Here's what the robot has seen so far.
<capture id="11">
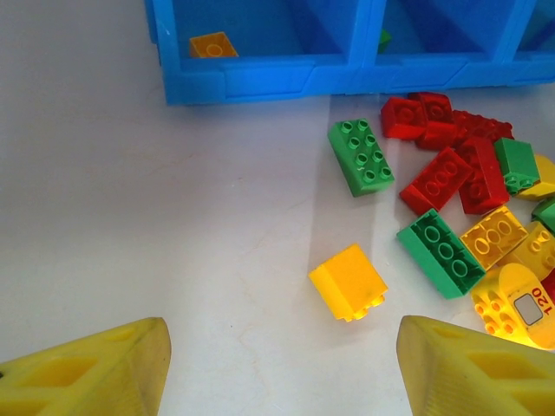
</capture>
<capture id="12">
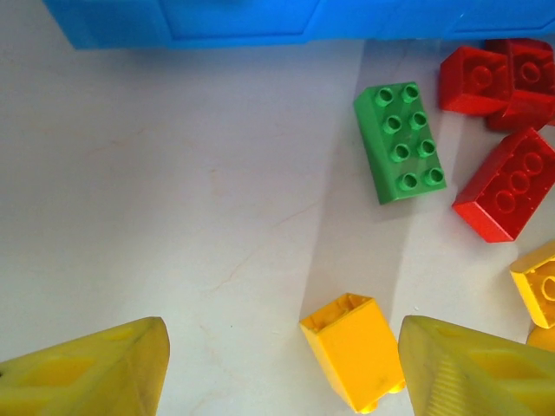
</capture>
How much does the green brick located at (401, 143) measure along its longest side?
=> Around 0.062m
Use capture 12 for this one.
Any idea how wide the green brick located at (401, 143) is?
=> Around 0.036m
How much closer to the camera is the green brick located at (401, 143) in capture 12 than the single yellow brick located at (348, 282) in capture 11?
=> 0.041m
